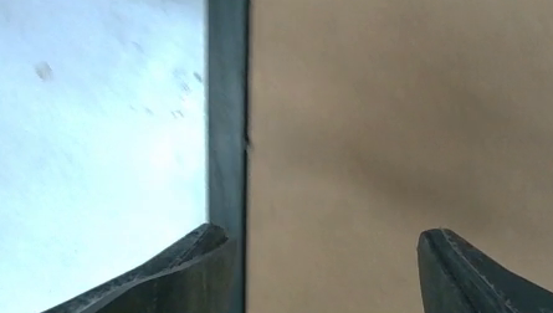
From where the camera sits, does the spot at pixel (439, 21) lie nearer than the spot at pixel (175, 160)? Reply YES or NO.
YES
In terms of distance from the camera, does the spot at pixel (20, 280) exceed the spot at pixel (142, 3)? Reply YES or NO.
YES
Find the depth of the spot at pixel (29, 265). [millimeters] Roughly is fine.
271
